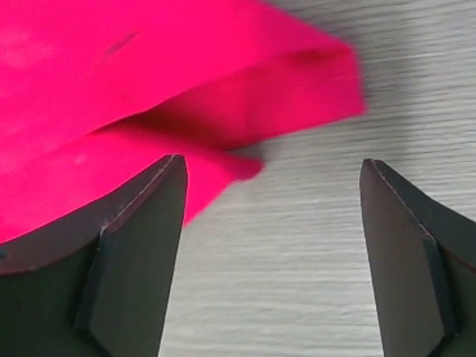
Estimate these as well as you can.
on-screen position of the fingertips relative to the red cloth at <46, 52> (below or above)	Below
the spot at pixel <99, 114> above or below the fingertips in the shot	Above
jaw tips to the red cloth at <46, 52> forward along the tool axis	6.1 cm
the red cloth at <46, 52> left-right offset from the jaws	Left: 8.9 cm
